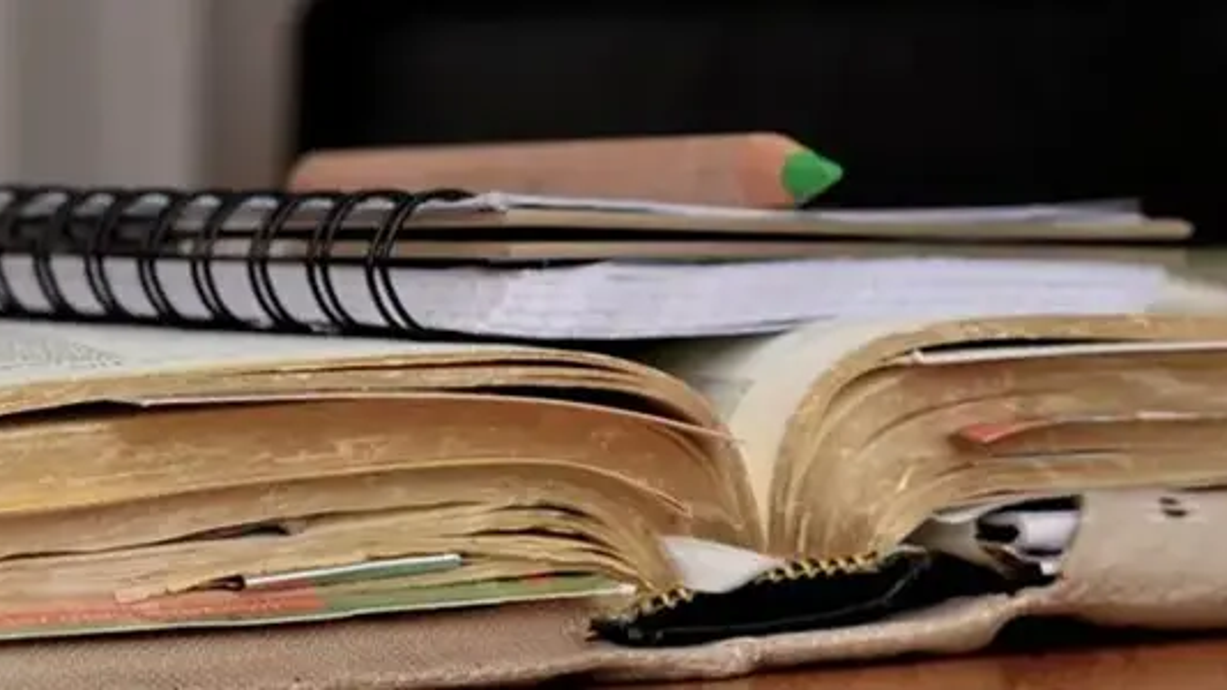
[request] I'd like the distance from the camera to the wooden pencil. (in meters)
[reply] 0.665 metres.
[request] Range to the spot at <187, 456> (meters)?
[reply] 0.510 metres.
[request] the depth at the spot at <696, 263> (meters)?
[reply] 0.576 metres.
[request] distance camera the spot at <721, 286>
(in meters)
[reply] 0.580 metres.
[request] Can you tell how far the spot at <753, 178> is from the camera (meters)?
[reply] 0.617 metres.
